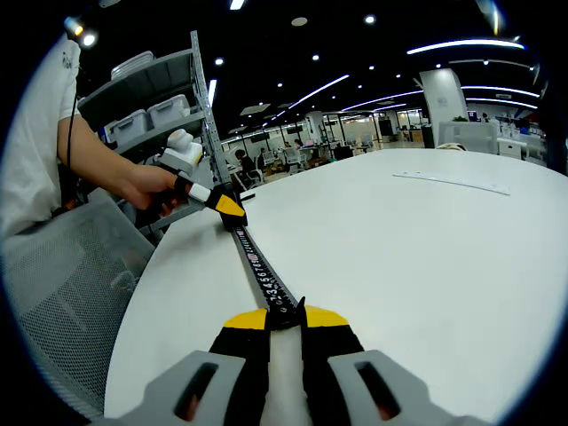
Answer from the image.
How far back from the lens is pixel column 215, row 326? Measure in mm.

Maybe 130 mm.

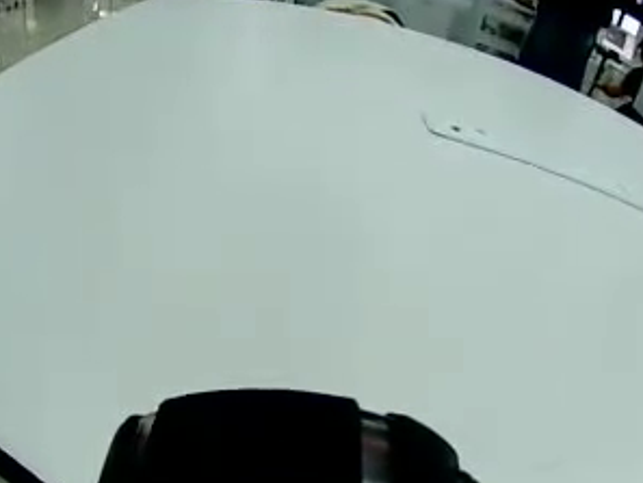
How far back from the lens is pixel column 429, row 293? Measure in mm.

Maybe 225 mm.

